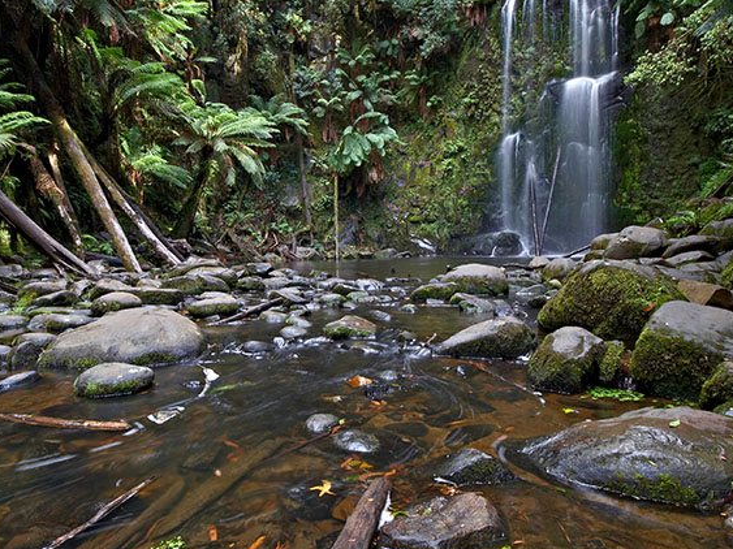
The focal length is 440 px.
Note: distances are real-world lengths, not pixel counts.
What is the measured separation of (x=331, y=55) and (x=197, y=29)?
612 cm

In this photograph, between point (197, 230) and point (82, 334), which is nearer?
point (82, 334)

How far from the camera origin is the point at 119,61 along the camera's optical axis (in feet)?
29.1

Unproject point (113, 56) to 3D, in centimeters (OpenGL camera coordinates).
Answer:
(-538, 464, -892)

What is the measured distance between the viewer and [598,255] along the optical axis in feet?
25.7

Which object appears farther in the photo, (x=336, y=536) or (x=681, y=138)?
(x=681, y=138)

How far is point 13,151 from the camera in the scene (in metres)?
6.36

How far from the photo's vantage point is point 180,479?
6.36 ft

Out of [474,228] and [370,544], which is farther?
[474,228]

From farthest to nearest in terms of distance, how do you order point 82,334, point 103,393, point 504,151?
point 504,151
point 82,334
point 103,393

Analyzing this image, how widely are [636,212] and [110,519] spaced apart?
1444 centimetres

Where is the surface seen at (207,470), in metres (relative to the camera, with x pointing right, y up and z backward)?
(-0.74, -0.90, -2.03)

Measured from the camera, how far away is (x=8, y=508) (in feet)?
5.63

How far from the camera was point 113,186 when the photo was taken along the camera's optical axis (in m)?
8.38

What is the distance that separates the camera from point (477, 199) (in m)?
16.5

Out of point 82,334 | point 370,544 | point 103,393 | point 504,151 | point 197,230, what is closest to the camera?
point 370,544

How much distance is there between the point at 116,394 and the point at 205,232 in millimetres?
11194

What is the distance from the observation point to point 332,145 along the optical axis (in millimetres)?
18118

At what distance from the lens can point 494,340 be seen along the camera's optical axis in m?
3.67

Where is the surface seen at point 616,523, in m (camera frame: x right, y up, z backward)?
(0.86, -0.86, -1.59)

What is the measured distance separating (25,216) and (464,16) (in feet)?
54.0

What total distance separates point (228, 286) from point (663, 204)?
1187 centimetres

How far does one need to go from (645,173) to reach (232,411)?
13936 millimetres
